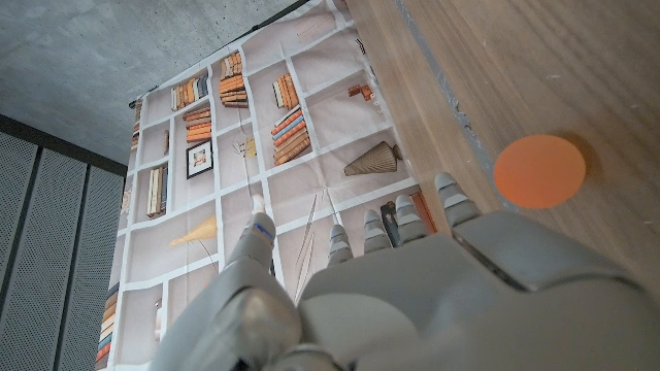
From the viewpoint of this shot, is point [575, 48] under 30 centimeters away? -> Yes.
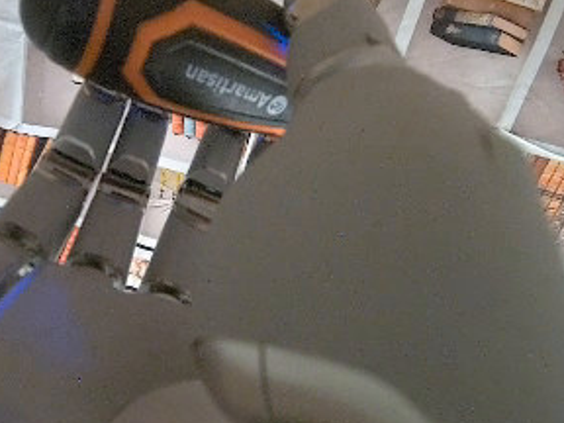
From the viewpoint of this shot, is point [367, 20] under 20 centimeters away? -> Yes.
